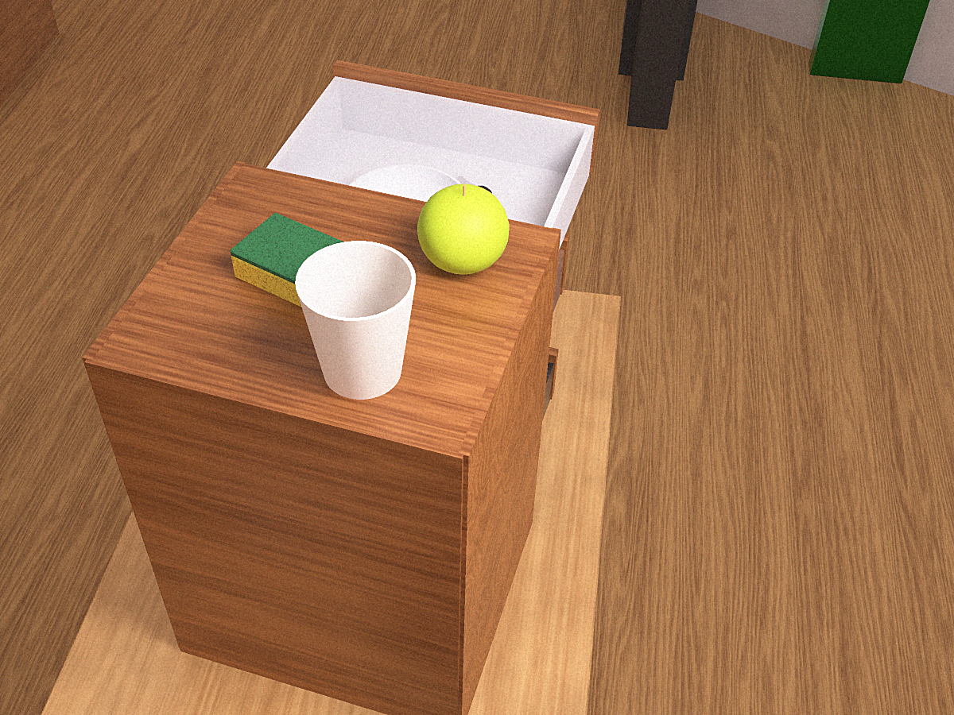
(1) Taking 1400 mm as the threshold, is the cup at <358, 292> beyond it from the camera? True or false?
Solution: False.
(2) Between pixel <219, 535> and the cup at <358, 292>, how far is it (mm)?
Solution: That's roughly 295 mm.
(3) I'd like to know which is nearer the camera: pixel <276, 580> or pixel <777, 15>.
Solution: It's pixel <276, 580>.
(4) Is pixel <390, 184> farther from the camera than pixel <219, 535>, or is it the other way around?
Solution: Farther: pixel <390, 184>
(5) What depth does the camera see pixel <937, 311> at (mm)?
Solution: Somewhere near 2752 mm.
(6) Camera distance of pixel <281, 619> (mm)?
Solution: 1095 mm or so.
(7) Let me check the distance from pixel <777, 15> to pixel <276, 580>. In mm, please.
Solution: Roughly 3127 mm.
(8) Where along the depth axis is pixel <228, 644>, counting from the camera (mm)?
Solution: It's about 1171 mm away.
